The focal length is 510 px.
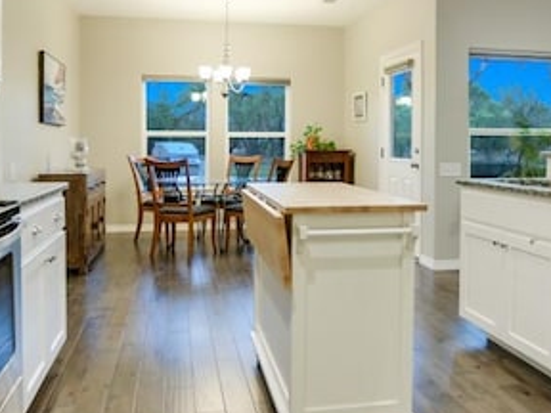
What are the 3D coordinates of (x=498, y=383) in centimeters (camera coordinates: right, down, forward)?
(108, 84, 260)

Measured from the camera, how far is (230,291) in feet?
13.2

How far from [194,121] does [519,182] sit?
15.3 feet

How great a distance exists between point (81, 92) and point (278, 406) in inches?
209

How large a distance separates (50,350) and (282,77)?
503cm

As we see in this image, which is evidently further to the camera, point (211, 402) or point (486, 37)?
point (486, 37)

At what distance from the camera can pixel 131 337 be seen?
3.13 metres

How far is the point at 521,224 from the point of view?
2.56 meters

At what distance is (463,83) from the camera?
458cm

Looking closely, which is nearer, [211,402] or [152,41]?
[211,402]

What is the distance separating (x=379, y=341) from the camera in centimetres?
198

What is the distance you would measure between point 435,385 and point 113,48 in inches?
218

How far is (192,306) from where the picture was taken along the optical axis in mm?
3663

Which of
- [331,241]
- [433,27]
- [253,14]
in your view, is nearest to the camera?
[331,241]

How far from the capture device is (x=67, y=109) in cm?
558

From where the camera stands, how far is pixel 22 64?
387 cm

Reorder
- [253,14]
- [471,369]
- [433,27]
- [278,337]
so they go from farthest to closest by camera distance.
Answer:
[253,14] > [433,27] > [471,369] > [278,337]

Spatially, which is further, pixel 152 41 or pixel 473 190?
pixel 152 41

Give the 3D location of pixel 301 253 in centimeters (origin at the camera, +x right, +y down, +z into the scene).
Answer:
(9, 16, 188)

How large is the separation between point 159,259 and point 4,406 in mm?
3285

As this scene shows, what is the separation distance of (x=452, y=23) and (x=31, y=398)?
14.0ft

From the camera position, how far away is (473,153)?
192 inches

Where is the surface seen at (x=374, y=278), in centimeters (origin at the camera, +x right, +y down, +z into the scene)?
(37, 25, 194)
